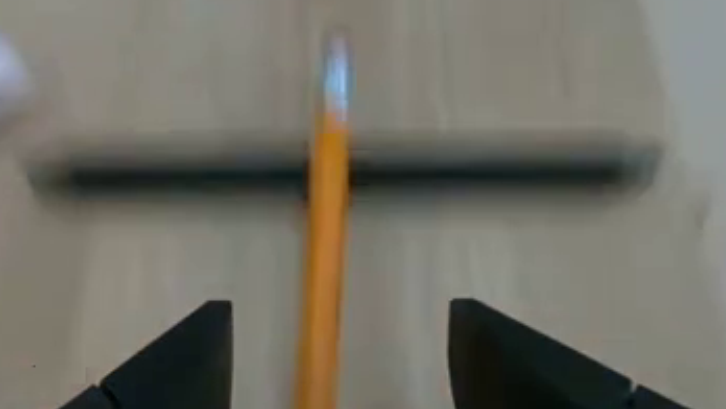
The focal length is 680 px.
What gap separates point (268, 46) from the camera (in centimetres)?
16.7

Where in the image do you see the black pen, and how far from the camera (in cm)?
(407, 172), 15.8 cm

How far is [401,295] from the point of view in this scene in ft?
0.47

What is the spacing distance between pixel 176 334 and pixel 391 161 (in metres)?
0.08

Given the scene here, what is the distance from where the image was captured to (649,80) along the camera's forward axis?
0.18m

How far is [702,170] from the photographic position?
0.17 m

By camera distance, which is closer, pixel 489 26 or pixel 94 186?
pixel 94 186

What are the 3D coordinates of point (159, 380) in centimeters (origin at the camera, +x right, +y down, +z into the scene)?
(-2.3, 2.0, 7.3)

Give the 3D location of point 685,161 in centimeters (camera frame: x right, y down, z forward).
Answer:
(7.7, -1.0, 17.5)

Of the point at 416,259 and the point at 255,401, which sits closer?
the point at 255,401

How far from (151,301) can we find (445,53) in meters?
0.10

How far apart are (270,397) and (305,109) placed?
0.07 meters

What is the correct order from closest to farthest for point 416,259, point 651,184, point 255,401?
point 255,401, point 416,259, point 651,184

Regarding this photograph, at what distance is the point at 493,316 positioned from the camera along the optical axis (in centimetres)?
10.0

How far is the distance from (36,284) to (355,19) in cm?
10.2

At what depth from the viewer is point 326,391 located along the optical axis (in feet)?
0.43

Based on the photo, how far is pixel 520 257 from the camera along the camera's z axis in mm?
154

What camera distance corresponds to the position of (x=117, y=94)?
153mm
